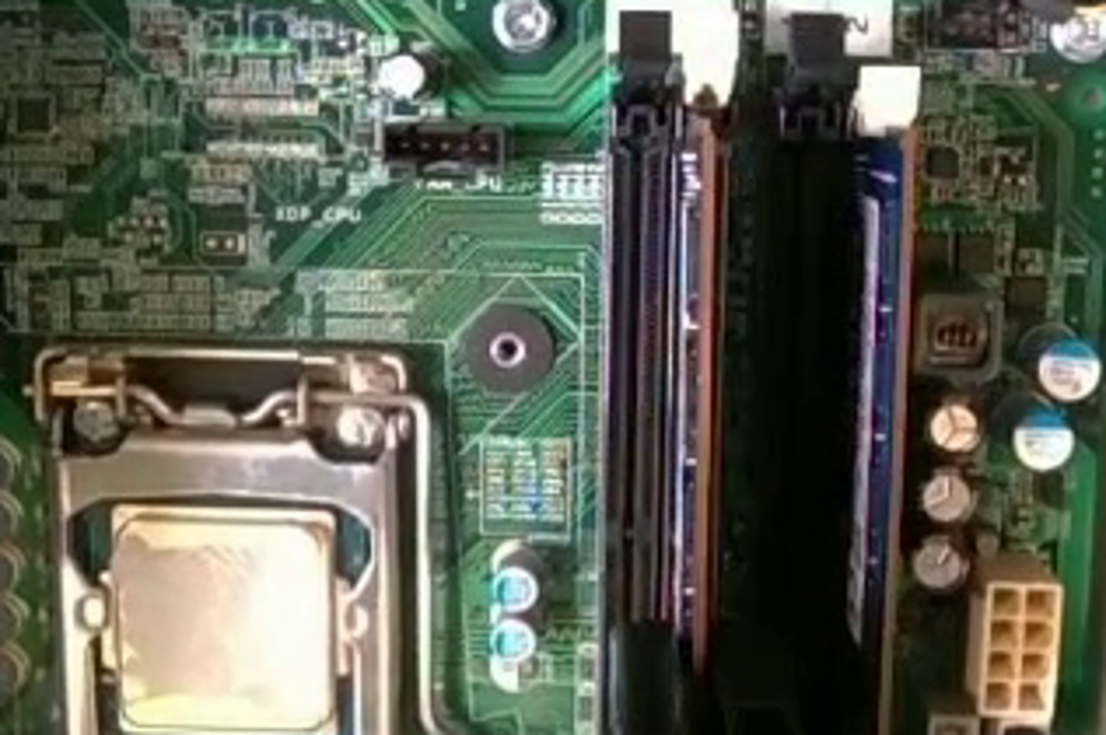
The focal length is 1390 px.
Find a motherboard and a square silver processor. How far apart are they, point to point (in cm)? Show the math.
Motherboard: at (61, 411), depth ≈ 18.6 cm
Square silver processor: at (222, 586), depth ≈ 18.6 cm
Difference across the image ≈ 3.2 cm
Depth difference = 18.6 - 18.6 = 0.0 cm
Total distance = √(difference across the image² + depth difference²) = √(3.2² + 0.0²) = 3.2 cm
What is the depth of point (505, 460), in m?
0.188
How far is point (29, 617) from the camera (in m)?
0.191
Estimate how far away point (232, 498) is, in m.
0.186
